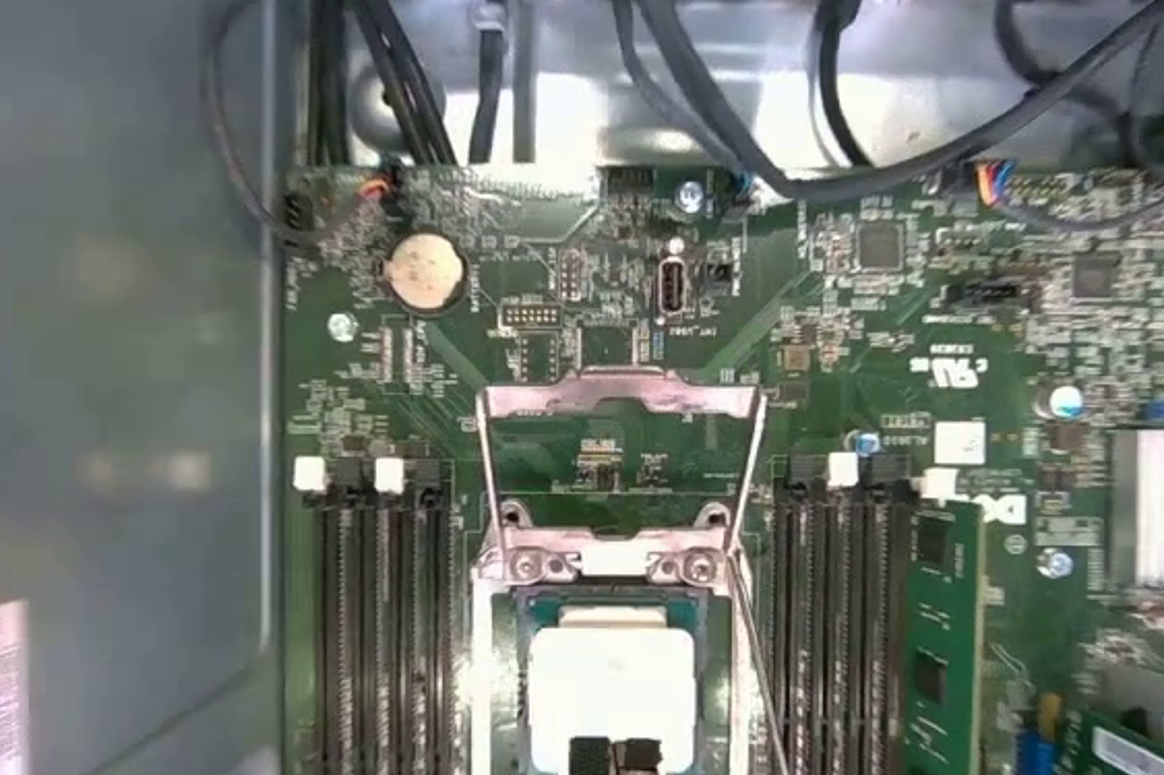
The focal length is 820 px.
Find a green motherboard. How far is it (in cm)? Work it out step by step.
Pixel: (943, 364)
Edge pixels: (287, 520), (1122, 535)
Apparent span = sqrt((1122 - 287)**2 + (535 - 520)**2) = 835 px
True span ~ 22.6 cm
Distance = focal length * true span / apparent span = 820 * 22.6 / 835 = 22.2 cm
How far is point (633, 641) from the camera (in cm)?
21.7
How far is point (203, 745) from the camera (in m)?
0.185
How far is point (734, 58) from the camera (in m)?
0.235
